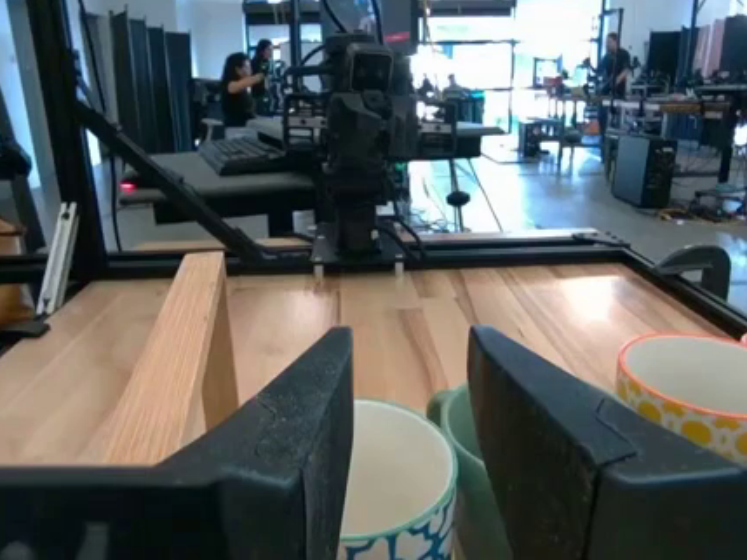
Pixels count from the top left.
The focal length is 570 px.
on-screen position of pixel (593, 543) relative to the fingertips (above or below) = below
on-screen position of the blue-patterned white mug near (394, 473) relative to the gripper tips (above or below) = below
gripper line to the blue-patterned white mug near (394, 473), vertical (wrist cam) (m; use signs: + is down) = +0.097
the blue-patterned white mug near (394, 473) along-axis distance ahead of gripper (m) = 0.074
